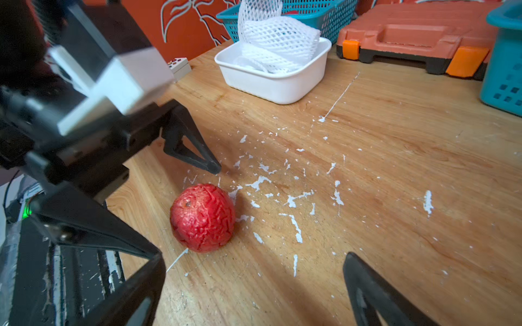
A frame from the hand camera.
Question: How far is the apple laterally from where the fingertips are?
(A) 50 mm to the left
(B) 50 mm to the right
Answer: (A) 50 mm to the left

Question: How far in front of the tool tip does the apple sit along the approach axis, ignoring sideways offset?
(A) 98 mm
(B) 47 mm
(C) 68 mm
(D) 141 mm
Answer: (C) 68 mm

